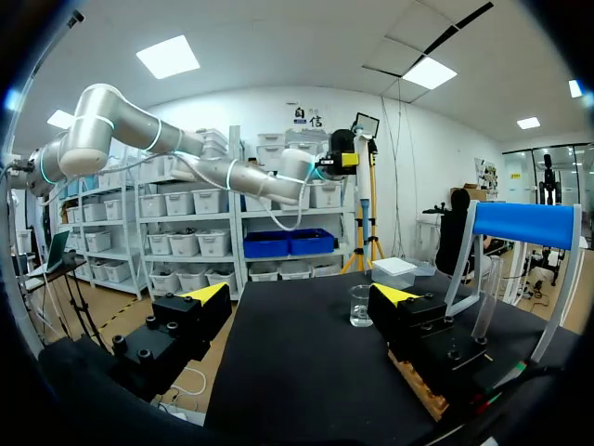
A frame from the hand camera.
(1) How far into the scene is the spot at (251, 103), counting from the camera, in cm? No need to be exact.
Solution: 218 centimeters.
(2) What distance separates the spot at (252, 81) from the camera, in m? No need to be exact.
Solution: 2.03 meters.
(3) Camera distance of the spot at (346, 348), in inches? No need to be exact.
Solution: 12 inches.
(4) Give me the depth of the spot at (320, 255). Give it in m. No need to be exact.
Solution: 1.83 meters.
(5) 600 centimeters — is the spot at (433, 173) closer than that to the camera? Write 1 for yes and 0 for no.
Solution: 1
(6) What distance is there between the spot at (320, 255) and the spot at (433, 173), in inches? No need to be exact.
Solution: 94 inches.
